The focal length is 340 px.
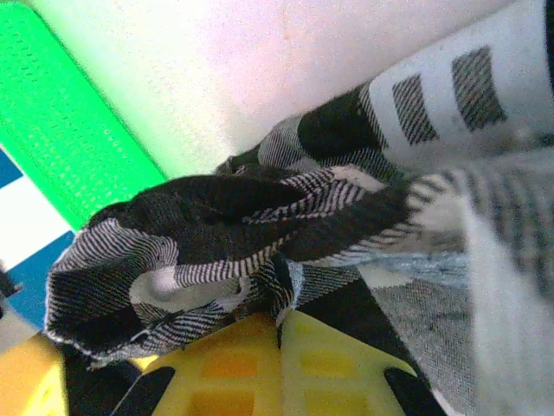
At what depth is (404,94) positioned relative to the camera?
0.073 metres

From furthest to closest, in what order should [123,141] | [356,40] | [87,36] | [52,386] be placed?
[123,141] > [87,36] > [52,386] > [356,40]

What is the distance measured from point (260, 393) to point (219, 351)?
0.017 metres

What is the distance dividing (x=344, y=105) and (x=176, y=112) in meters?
0.158

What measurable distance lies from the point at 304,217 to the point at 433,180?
0.085 feet

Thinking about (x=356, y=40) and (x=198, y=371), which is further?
(x=356, y=40)

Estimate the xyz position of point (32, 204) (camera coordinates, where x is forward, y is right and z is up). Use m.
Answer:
(0.533, -0.385, 0.005)

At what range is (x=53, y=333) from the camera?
7.6cm

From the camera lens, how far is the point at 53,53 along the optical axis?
1.090ft

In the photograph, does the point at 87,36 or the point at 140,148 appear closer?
the point at 87,36

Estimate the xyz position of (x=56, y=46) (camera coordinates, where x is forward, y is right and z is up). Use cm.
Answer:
(33.5, -21.8, 16.1)

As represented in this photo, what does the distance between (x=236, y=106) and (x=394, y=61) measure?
0.087 meters

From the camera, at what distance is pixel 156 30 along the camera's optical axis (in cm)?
17.0

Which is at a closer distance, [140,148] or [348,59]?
[348,59]

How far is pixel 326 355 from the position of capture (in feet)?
0.230

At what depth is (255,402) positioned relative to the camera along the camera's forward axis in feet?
0.176

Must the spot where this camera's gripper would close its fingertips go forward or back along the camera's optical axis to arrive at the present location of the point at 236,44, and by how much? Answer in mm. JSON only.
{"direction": "forward", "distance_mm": 33}

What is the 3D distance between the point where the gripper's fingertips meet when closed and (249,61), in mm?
96

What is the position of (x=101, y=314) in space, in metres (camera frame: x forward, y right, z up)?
(0.080, -0.041, -0.025)

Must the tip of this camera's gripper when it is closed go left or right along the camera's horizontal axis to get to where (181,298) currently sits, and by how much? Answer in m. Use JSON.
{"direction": "left", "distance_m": 0.023}

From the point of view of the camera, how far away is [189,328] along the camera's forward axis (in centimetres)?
7.3

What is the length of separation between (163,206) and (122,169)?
295mm

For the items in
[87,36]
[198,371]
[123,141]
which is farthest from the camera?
[123,141]

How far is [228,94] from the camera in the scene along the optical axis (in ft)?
0.512

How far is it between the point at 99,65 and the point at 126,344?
0.967 feet

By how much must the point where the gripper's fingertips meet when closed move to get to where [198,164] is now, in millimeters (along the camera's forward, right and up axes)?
(159, -58, 66)

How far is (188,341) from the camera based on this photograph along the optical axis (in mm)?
71
